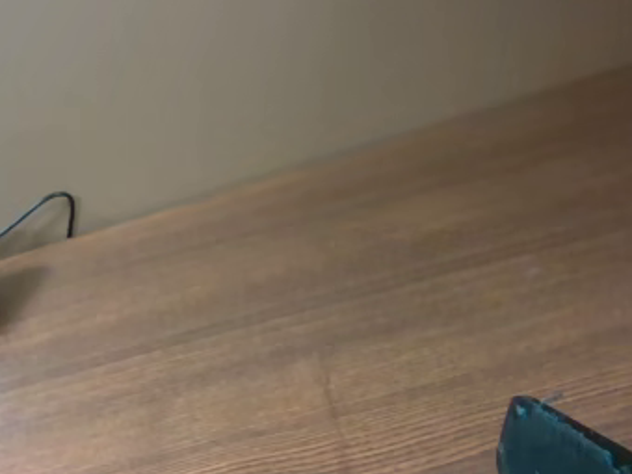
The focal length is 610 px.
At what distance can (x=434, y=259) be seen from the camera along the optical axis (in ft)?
1.477

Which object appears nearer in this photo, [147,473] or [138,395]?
[147,473]

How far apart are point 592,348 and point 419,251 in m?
0.139

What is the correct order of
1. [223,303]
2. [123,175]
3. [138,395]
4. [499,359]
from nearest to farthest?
[499,359], [138,395], [223,303], [123,175]

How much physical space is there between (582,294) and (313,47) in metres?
0.335

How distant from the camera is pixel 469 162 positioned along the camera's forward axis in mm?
567

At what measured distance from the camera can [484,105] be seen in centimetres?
66.5

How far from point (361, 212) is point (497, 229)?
112 mm

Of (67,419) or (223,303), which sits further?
(223,303)

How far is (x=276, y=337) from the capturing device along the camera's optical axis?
0.409 metres

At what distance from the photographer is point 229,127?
608 mm

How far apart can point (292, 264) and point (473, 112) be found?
0.300m

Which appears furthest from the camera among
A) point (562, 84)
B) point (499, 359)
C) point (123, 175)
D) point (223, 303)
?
point (562, 84)

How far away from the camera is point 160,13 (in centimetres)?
53.7

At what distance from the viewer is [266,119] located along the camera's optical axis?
613 millimetres

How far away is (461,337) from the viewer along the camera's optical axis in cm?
37.8

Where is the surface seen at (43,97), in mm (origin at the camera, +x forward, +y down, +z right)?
(546, -135, -264)

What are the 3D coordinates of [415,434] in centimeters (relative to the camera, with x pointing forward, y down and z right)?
(32.4, 9.9, 4.8)

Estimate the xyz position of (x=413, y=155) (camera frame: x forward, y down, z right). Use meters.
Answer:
(0.607, -0.080, 0.092)

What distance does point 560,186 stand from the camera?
1.646ft

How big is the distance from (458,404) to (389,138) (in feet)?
1.225

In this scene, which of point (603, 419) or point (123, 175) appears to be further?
point (123, 175)

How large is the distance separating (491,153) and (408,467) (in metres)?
0.342
